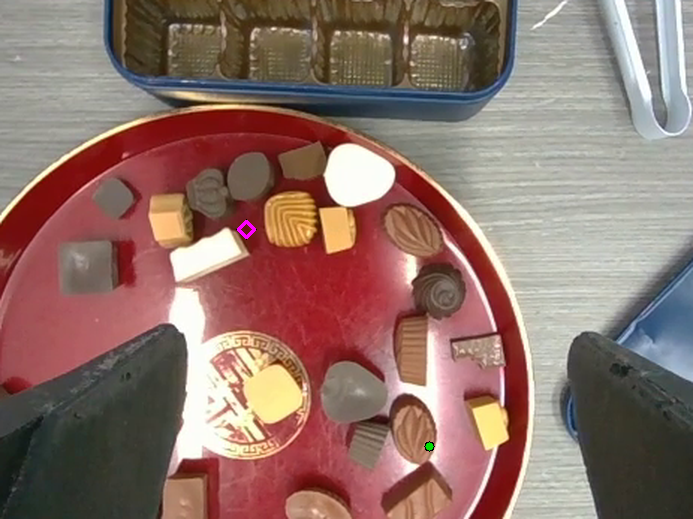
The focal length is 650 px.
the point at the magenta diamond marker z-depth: 35 cm
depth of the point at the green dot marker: 34 cm
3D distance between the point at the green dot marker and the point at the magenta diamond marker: 15 cm
